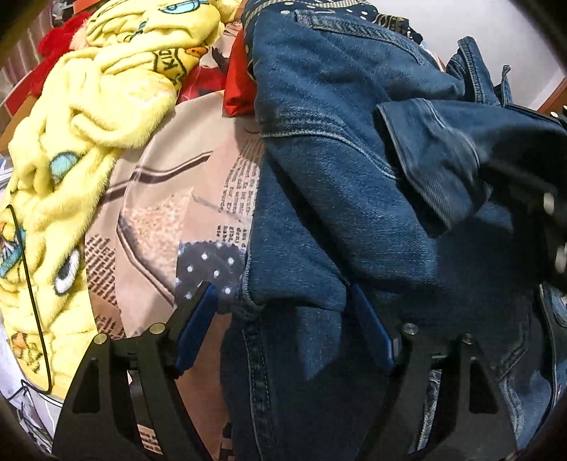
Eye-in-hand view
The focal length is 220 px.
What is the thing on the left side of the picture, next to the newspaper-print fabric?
It is a fuzzy yellow cloth with cartoon-like eyes printed on it.
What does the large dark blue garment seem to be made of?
It seems to be made of denim.
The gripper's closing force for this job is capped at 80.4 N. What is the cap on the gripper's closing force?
80.4 N
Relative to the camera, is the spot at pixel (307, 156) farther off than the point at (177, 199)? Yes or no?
no
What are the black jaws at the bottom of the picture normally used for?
Gripping and picking up objects
